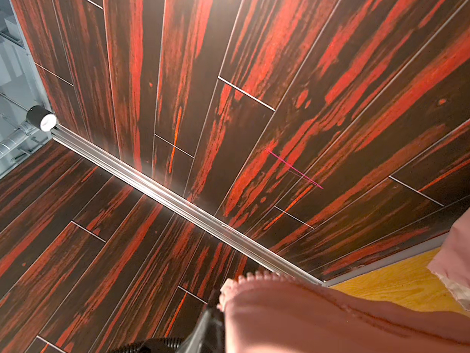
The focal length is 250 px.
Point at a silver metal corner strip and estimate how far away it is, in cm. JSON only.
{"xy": [92, 152], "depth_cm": 80.2}
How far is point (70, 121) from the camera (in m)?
0.756
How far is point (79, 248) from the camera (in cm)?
67.4
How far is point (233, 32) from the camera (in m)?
0.378
